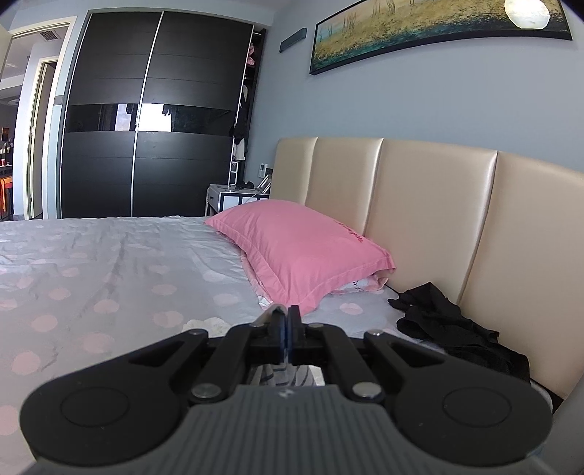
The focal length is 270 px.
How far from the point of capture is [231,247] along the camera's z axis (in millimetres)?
1144

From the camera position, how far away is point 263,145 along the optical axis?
7.006 ft

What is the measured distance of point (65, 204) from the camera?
179.2cm

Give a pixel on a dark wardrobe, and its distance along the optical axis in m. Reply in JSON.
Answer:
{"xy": [153, 121], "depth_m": 1.974}

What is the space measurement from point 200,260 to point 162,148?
1.649 m

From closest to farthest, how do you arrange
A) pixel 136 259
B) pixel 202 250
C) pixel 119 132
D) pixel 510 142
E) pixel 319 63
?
pixel 510 142, pixel 136 259, pixel 202 250, pixel 319 63, pixel 119 132

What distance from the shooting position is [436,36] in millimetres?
676

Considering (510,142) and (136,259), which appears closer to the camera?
(510,142)

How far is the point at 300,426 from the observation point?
4.5 centimetres

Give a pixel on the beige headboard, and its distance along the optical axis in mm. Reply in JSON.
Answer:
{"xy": [438, 227], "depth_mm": 745}

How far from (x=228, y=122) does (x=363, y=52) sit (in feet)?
5.163

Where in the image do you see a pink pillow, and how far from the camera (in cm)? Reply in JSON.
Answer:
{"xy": [303, 252], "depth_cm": 83.6}

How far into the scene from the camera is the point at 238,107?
2.286 metres

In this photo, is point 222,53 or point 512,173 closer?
point 512,173

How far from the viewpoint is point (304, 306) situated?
737mm

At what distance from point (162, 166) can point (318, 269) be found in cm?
195.5

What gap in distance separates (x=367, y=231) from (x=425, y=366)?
3.302ft

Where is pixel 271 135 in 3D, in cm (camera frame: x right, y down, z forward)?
(-13.9, -86.6, 201.9)

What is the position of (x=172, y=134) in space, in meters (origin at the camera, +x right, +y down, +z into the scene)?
(-1.016, -0.970, 2.097)

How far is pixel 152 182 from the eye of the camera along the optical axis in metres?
2.147

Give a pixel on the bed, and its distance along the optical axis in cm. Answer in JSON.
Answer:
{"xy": [110, 278], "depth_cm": 69.9}
